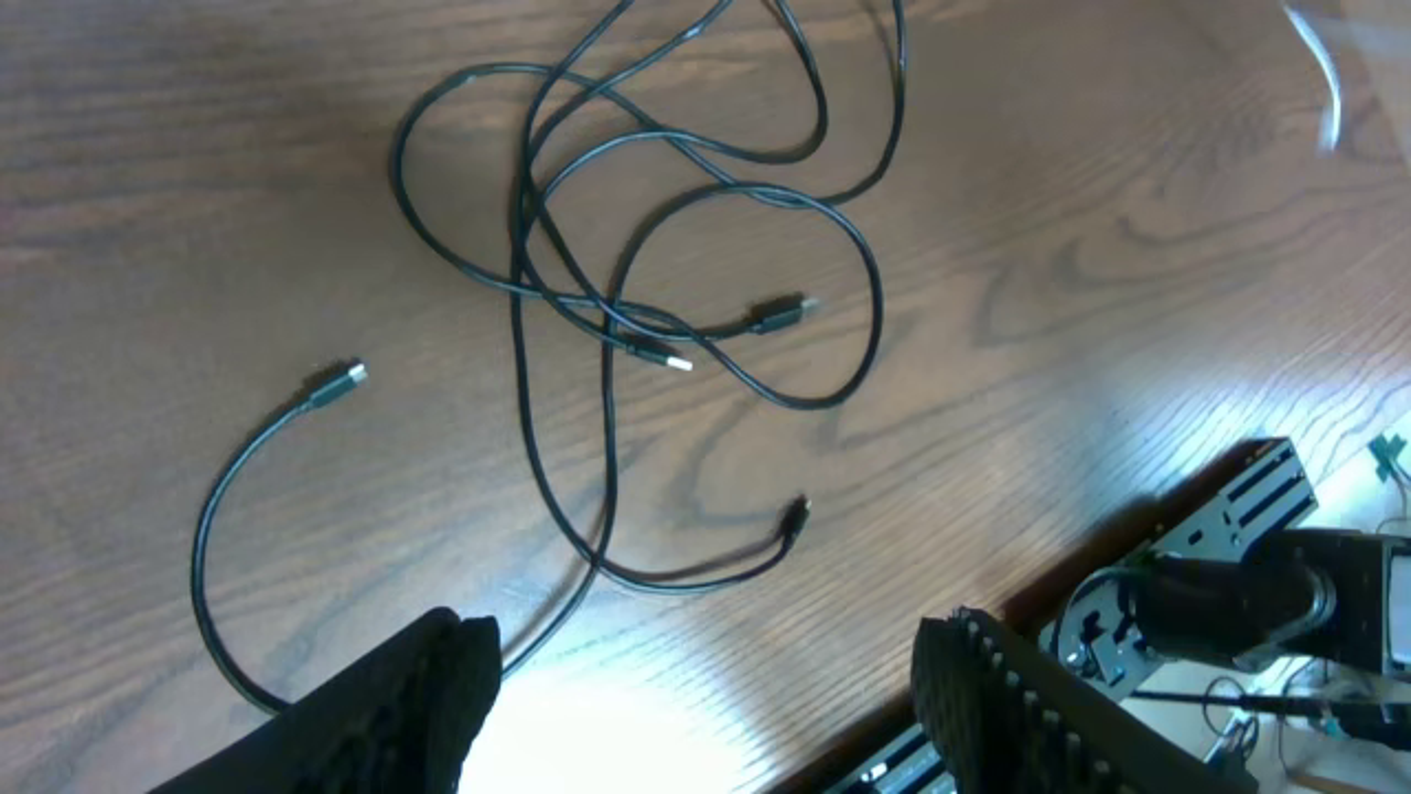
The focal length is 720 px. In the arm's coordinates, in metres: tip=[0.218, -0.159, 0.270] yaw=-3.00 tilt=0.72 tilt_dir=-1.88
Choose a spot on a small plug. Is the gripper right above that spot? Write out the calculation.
Small plug: pixel (781, 312)
Where the gripper would land: (501, 559)
Error right in the picture: about 0.148 m
Error up in the picture: about 0.141 m
Picture right, in the arm's axes = (cos(yaw), sin(yaw)) = (cos(-3.00), sin(-3.00)) = (-0.990, -0.141)
Picture up, in the arm's axes = (-sin(yaw), cos(yaw)) = (0.141, -0.990)
Move = error right * picture right + error up * picture up = 0.148 * (-0.990, -0.141) + 0.141 * (0.141, -0.990) = (-0.127, -0.160) m
Goal = tip + move = (0.218, -0.159) + (-0.127, -0.160) = (0.091, -0.319) m
Distance to move = sqrt((-0.127)^2 + (-0.160)^2) = 0.204 m
Lined up (within 0.02 m)? 0.204 >= 0.02, so no
